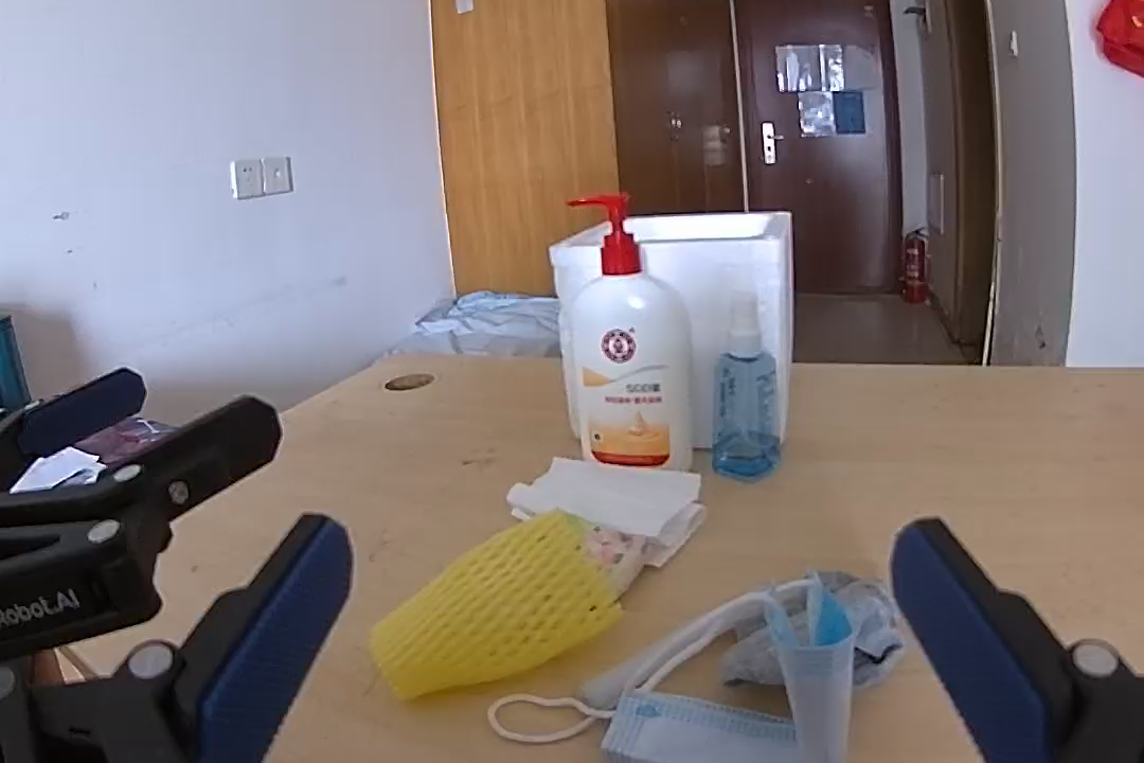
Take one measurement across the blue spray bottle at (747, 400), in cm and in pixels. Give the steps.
Physical size ~ 12.7 cm
Opposite edges: (744, 478), (753, 295)
Size in pixels = sqrt((753 - 744)**2 + (478 - 295)**2) = 183 px
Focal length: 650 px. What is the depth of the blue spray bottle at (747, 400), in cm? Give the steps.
Depth = focal length * physical size / size in pixels = 650 * 12.7 / 183 = 45.1 cm
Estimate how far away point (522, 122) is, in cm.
185.9
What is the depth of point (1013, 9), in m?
1.63
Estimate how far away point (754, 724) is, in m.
0.22
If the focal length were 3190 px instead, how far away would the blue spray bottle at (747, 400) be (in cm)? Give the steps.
Depth = focal length * physical size / size in pixels = 3190 * 12.7 / 183 = 221.4 cm
